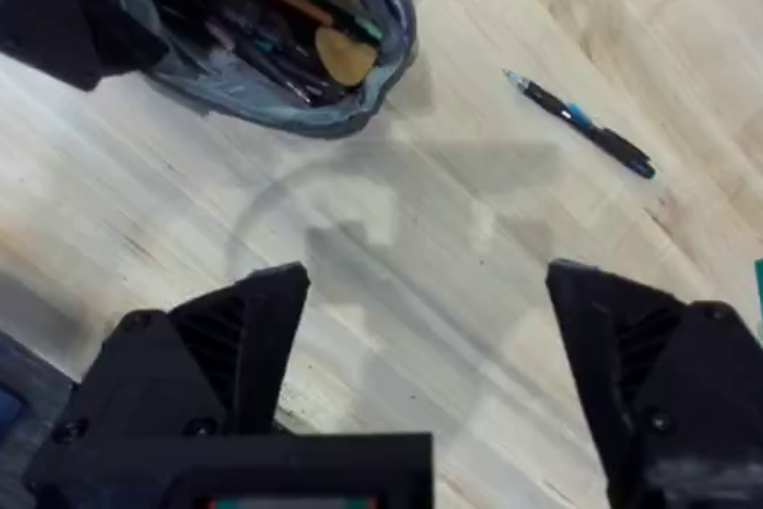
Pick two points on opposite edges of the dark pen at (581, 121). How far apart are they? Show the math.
Real size ≈ 14.2 cm
Edges: (510, 71), (655, 173)
Size in the image = √((655 - 510)² + (173 - 71)²) = 177 px
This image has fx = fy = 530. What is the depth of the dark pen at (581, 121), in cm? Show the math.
Depth = focal length × real size / size in the image = 530 × 14.2 / 177 = 42.5 cm
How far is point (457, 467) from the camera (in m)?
0.47
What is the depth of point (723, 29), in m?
0.41
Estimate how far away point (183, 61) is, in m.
0.33
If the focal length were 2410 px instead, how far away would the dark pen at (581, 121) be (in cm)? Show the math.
Depth = focal length × real size / size in the image = 2410 × 14.2 / 177 = 193.3 cm
